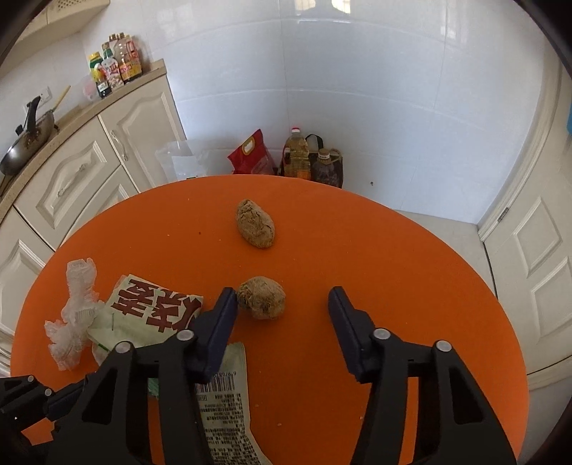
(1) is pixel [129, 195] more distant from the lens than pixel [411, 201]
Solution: No
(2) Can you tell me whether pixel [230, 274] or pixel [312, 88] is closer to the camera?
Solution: Pixel [230, 274]
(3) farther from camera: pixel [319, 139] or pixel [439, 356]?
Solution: Pixel [319, 139]
